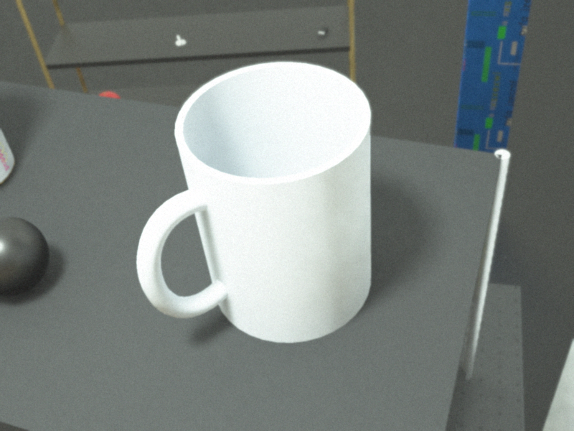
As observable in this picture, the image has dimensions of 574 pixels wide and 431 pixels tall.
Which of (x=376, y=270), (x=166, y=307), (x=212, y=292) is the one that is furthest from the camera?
(x=376, y=270)

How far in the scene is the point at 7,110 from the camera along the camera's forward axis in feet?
1.703

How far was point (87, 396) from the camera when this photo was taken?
1.128 ft

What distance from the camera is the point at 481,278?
20.34 inches

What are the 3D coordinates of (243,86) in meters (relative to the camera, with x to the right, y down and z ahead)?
(-0.021, -0.061, 0.341)

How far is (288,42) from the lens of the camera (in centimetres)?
162.0

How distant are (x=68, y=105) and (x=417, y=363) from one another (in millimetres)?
318

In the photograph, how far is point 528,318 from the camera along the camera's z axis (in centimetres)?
177.2

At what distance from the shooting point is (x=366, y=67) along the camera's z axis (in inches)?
102.17

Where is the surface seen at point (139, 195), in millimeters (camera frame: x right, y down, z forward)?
(-91, -12, 442)

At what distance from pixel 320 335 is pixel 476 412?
291 millimetres

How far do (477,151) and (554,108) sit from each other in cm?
206.6

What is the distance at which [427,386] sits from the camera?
0.332 meters

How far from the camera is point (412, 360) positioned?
342mm

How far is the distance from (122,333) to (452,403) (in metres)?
0.322

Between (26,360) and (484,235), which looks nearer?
(26,360)

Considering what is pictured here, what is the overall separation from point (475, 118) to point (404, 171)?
1.341m

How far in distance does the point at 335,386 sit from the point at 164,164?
197 millimetres

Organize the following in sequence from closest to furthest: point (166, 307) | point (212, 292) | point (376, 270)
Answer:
point (166, 307) → point (212, 292) → point (376, 270)

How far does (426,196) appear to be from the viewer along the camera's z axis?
419 millimetres

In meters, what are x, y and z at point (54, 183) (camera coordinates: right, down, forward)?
(-0.148, -0.020, 0.457)

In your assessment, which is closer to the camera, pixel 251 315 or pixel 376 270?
pixel 251 315
